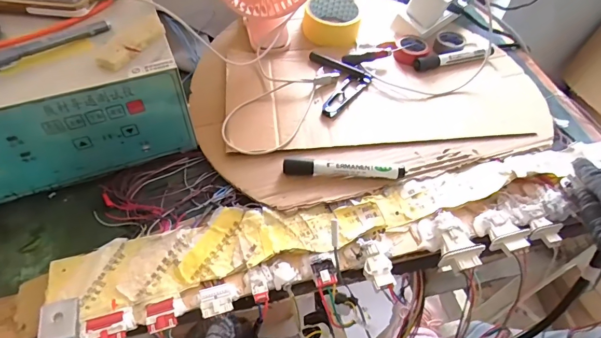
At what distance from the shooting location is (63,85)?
1.169 feet

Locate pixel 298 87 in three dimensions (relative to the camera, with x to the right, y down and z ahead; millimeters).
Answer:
(-2, -111, 518)

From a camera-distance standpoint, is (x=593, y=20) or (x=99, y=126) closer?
(x=99, y=126)

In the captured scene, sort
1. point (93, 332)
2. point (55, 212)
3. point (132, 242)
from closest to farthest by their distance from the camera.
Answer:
point (93, 332) → point (132, 242) → point (55, 212)

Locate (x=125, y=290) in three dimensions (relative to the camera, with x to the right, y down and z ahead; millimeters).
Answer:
(-160, 111, 350)

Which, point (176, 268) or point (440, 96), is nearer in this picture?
point (176, 268)

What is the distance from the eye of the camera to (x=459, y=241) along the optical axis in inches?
14.69

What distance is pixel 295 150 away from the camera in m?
0.45

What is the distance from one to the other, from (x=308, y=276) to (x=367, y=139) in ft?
0.62

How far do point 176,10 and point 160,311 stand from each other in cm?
46.5

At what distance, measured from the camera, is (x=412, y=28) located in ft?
1.89

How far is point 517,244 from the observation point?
378mm

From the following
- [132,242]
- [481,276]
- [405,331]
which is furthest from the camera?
[481,276]

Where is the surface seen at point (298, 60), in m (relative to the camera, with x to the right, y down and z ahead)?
(-0.003, -0.158, 0.558)

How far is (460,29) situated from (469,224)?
0.40 metres

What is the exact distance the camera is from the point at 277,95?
0.51m

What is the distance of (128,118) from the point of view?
0.40m

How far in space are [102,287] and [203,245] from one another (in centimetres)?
9.6

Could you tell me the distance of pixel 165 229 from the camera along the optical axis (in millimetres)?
388

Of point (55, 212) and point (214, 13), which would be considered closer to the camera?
point (55, 212)

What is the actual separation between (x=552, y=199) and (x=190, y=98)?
0.45m

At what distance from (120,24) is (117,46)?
0.06m

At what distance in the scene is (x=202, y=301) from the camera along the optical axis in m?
0.34
